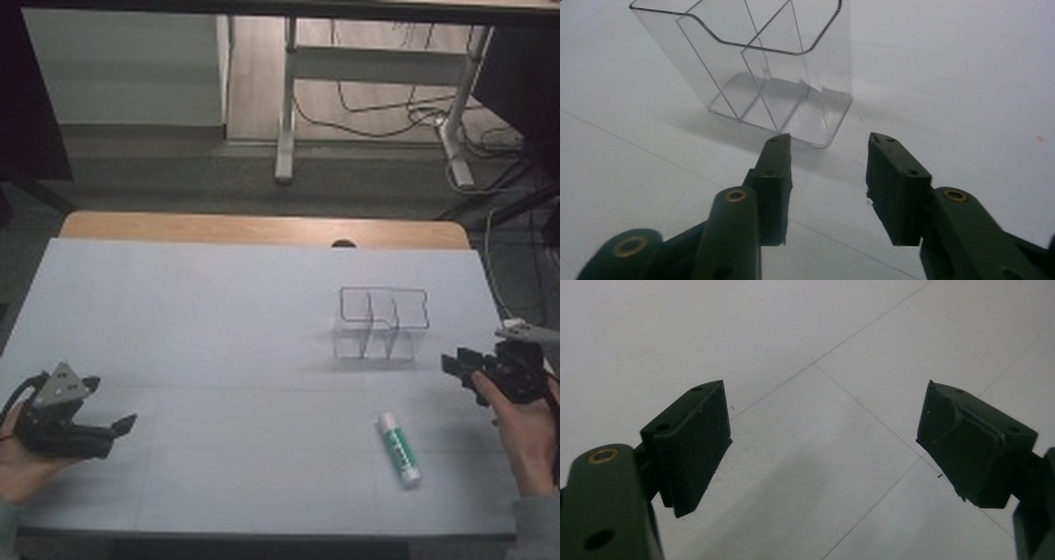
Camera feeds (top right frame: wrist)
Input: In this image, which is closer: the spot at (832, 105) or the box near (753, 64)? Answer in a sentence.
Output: Between the spot at (832, 105) and the box near (753, 64), the one that comes first in depth is the box near (753, 64).
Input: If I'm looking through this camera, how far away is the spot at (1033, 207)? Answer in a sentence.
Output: The camera sees the spot at (1033, 207) at a depth of 0.148 m.
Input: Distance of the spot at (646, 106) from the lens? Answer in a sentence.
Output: The distance between the camera and the spot at (646, 106) comes out to 0.263 m.
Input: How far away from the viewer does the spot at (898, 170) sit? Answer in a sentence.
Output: The distance from the camera to the spot at (898, 170) is 0.073 m.
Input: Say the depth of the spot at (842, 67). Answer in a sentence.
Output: The distance between the lens and the spot at (842, 67) is 0.170 m.
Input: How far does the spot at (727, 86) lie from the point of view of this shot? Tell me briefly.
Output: The camera depth at the spot at (727, 86) is 0.185 m.
